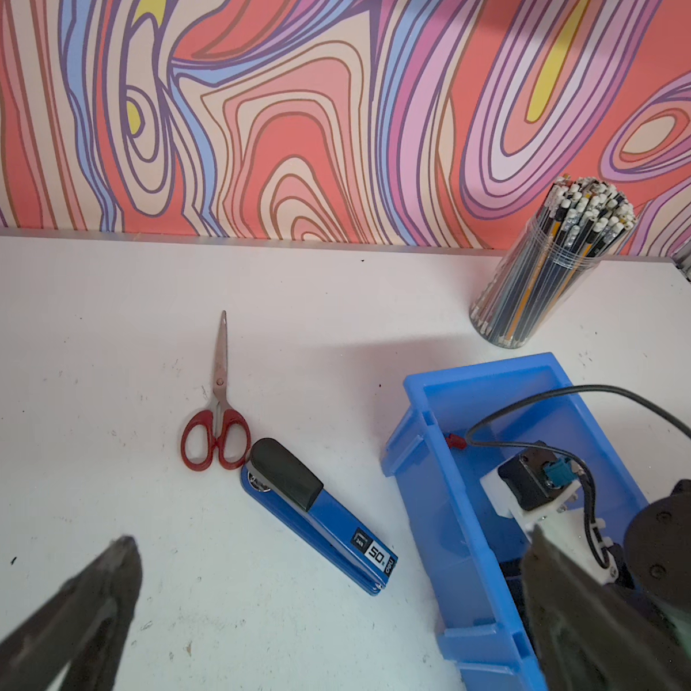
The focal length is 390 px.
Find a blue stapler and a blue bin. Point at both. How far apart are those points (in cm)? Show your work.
Blue stapler: pixel (284, 485), depth ~ 30.3 cm
Blue bin: pixel (464, 538), depth ~ 25.9 cm
Gap across the image ~ 12.7 cm
Depth gap = 30.3 - 25.9 = 4.4 cm
Straight-line distance = sqrt(gap across the image**2 + depth gap**2) = sqrt(12.7**2 + 4.4**2) = 13.4 cm
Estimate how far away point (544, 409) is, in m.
0.360
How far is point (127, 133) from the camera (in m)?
0.434
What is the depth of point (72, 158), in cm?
44.3
